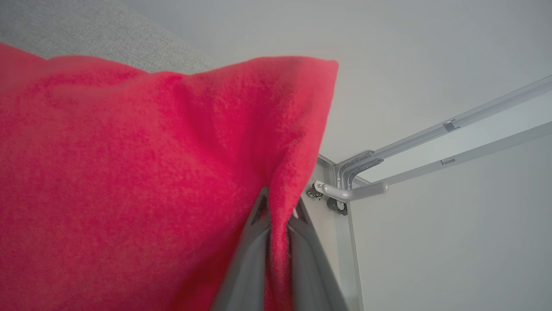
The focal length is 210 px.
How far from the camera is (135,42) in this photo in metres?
0.194

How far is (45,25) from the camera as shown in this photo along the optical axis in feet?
0.481

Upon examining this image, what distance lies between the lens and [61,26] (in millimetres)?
154

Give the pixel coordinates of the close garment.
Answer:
(130, 172)

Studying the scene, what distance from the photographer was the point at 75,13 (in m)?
0.166
